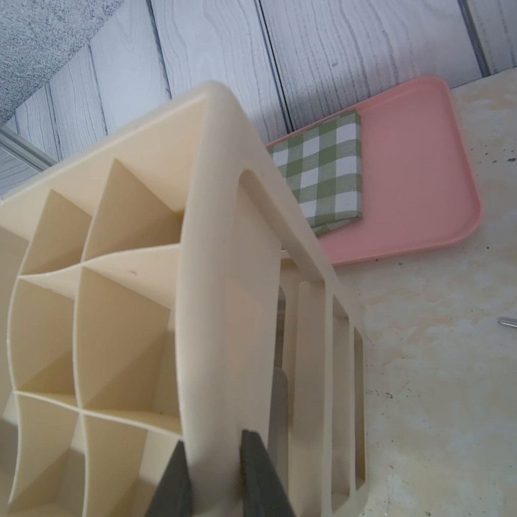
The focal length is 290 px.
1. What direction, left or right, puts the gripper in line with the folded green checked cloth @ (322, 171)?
right
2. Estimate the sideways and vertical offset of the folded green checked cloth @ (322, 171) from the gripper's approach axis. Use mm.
right by 129 mm, up by 29 mm
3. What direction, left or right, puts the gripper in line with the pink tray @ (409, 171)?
right
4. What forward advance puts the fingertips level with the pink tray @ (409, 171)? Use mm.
282 mm
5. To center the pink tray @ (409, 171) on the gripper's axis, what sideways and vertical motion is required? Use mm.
right by 211 mm, up by 37 mm
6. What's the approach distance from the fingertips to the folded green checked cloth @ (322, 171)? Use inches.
13.1 in
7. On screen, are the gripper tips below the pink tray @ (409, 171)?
yes
